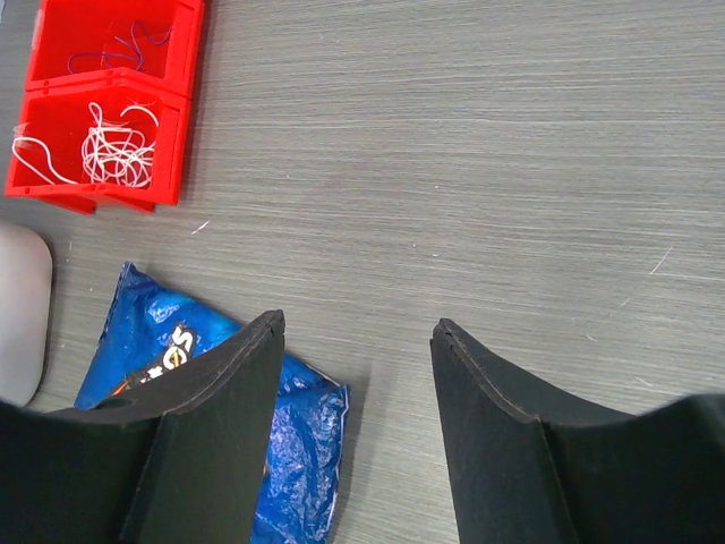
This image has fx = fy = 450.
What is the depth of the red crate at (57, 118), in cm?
49.3
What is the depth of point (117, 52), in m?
0.550
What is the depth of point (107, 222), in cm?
51.9
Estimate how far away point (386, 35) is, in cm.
44.7
